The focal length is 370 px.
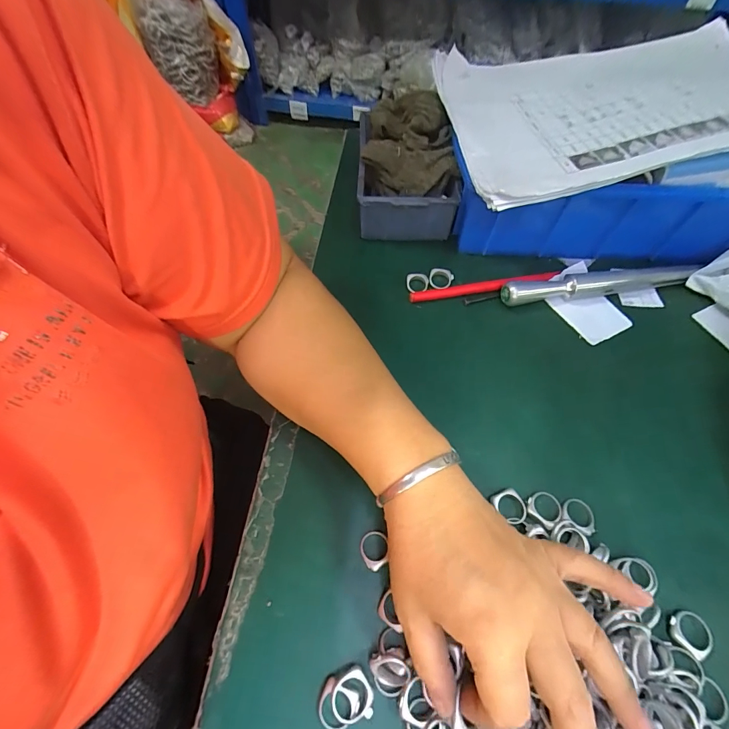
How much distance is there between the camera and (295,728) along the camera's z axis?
20.3 cm

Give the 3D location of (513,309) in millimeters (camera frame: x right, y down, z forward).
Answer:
(136, -50, 338)

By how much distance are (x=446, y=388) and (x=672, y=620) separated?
7.79 inches

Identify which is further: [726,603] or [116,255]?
[726,603]

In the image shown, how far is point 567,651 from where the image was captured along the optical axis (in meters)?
0.168

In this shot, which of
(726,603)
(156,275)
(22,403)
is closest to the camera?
(22,403)

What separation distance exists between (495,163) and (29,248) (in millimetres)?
304

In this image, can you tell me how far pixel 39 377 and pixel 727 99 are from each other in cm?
48.2

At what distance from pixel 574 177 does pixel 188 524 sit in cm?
35.2

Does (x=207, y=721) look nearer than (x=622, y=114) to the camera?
Yes

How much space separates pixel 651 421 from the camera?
0.960 ft

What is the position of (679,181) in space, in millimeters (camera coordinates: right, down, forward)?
(250, -145, 295)

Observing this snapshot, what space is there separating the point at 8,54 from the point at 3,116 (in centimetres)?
1.7

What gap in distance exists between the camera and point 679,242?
341 millimetres

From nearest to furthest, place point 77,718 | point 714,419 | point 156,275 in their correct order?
1. point 156,275
2. point 77,718
3. point 714,419

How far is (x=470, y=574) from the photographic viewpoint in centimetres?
17.3

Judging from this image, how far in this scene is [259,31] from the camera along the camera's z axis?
1.970 meters

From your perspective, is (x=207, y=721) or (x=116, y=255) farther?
(x=207, y=721)

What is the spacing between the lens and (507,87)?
0.362m

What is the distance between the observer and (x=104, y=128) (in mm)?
132

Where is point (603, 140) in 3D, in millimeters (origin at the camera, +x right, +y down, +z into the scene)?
(186, -174, 290)

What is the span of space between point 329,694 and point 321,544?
0.076 meters

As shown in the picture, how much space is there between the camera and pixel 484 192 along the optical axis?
276 millimetres
